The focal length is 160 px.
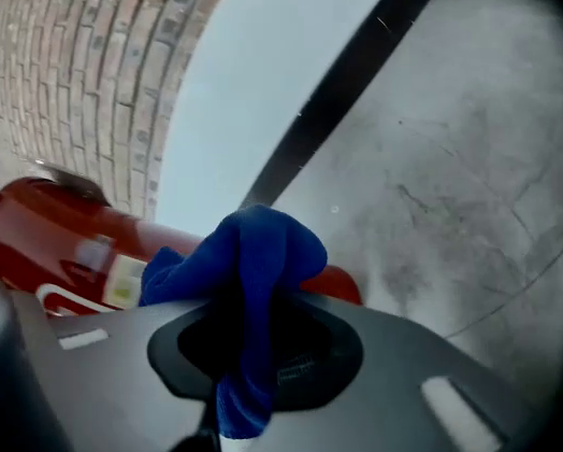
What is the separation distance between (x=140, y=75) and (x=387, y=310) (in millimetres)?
588

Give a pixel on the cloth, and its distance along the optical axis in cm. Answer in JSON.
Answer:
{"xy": [255, 260], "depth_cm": 9.2}

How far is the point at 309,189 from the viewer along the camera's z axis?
0.348 m

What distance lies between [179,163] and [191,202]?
13.1 cm

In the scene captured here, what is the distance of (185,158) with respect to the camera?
1.109ft

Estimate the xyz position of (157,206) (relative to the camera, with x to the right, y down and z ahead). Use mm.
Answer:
(-417, -59, 454)

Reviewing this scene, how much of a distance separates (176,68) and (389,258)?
0.490m

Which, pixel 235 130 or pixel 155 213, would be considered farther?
pixel 155 213

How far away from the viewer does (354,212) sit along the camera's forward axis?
246mm

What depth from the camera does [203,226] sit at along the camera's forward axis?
520 mm

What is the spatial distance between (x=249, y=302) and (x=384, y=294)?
173mm

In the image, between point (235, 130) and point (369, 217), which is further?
point (235, 130)

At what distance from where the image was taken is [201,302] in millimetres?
74

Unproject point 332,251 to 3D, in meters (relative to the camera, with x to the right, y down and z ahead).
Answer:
(0.083, 0.042, 0.264)

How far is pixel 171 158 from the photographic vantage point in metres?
0.338

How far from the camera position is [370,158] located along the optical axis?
0.235 metres

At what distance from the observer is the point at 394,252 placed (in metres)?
0.182

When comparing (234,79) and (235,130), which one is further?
(235,130)
